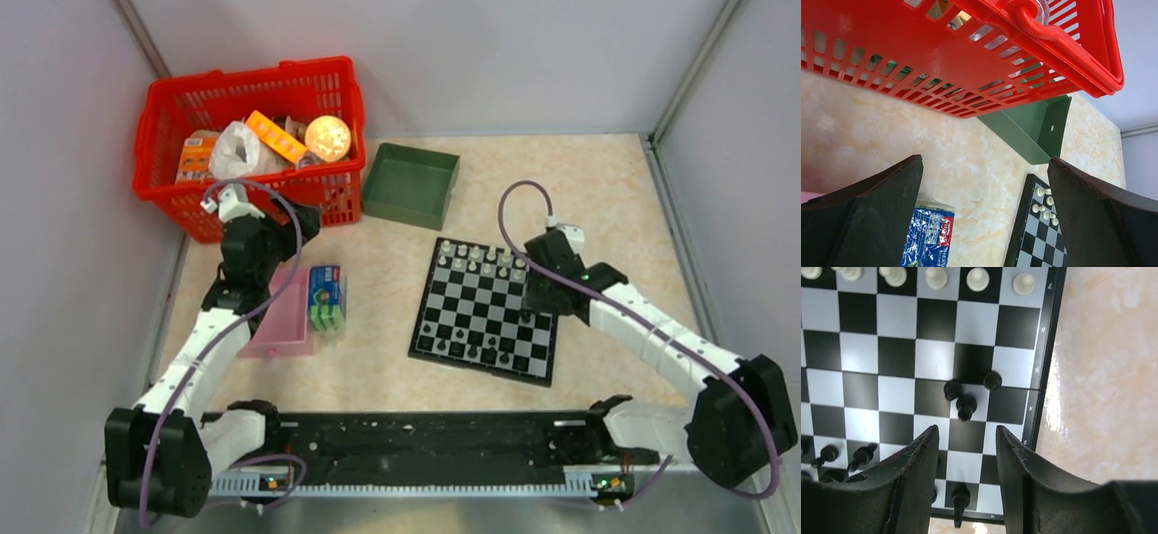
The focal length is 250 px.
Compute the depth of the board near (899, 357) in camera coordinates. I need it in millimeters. 199 millimetres
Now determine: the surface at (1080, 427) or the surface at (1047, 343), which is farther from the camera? The surface at (1080, 427)
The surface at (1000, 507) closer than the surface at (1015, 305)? No
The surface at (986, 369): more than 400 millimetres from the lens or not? No
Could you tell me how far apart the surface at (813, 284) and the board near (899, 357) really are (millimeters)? 85 millimetres
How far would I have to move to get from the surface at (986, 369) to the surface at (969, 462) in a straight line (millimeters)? 87 millimetres
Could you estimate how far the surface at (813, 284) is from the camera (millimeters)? 185 millimetres
